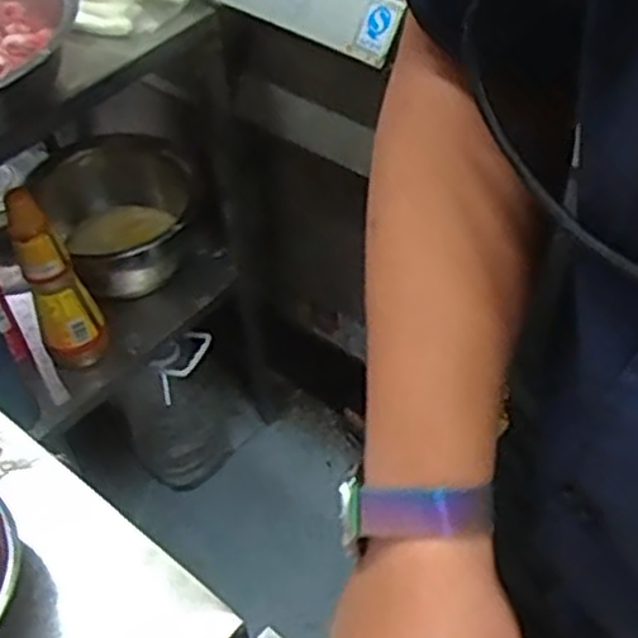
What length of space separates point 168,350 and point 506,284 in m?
0.924

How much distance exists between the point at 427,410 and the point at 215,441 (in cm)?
118.0

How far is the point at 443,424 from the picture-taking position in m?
0.368

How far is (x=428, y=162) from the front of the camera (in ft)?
1.244

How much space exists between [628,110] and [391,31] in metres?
0.645

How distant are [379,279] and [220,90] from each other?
78.4cm

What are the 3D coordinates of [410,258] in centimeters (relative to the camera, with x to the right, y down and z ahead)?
(3.9, -2.5, 37.7)

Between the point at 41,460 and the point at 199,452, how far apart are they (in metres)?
0.879

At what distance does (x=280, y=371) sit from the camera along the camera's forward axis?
162.1 cm

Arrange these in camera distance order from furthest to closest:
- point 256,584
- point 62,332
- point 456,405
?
point 256,584 → point 62,332 → point 456,405

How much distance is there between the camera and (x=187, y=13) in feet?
3.216

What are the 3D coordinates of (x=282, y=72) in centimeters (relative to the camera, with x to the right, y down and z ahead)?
(-4.7, -31.6, 114.1)

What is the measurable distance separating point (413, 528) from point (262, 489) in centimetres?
116.9

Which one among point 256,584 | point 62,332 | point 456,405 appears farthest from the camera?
point 256,584

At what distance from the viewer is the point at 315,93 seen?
118.1cm

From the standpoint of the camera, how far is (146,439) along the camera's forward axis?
56.45 inches

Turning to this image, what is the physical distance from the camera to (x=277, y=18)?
3.058 ft

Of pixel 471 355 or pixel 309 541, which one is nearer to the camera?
pixel 471 355

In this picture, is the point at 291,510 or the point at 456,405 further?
the point at 291,510

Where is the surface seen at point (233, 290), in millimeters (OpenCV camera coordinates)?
(-125, -40, 1263)

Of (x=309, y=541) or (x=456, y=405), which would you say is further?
(x=309, y=541)

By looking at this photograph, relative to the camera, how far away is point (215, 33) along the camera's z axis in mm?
1005

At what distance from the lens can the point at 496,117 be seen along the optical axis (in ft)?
1.097
